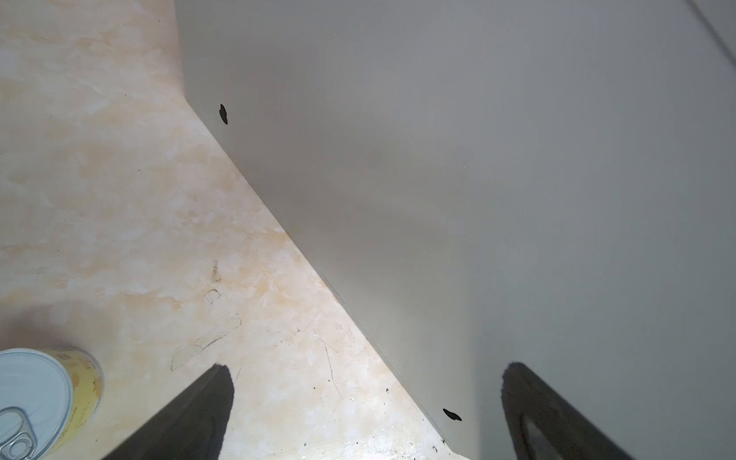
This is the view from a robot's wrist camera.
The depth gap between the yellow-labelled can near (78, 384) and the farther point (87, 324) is 4.6cm.
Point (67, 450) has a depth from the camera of 22.9cm.
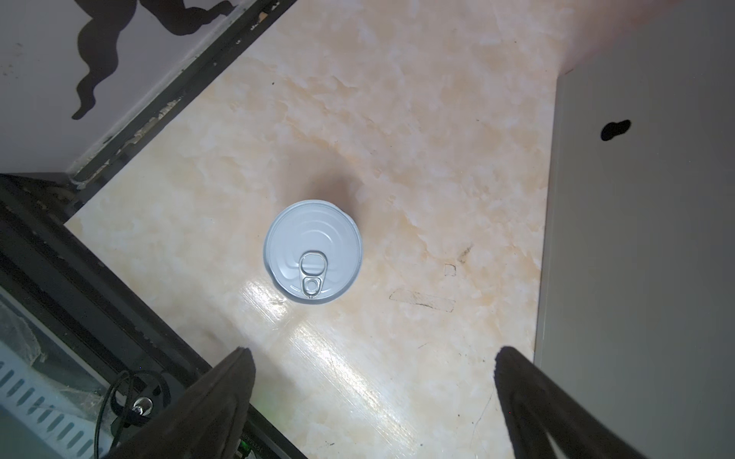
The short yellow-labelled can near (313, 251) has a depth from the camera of 19.5cm.
